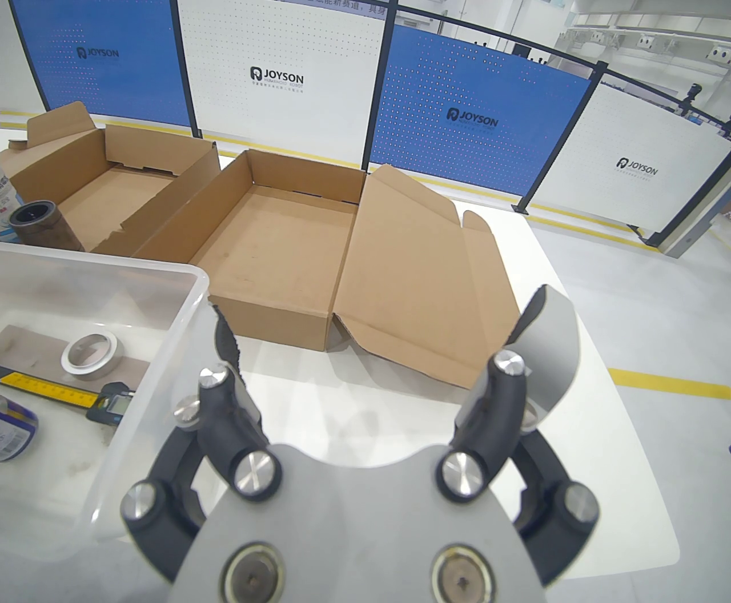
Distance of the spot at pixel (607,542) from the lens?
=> 0.222 m
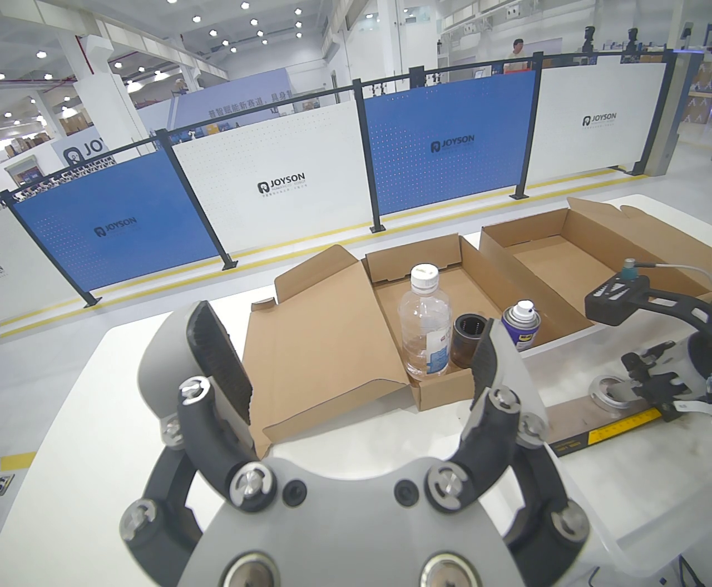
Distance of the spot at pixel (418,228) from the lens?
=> 2.356 m
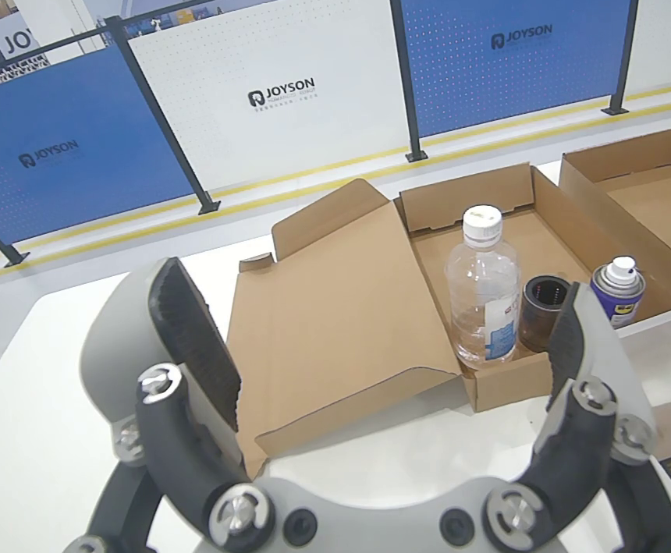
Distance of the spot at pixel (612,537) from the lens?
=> 0.255 m
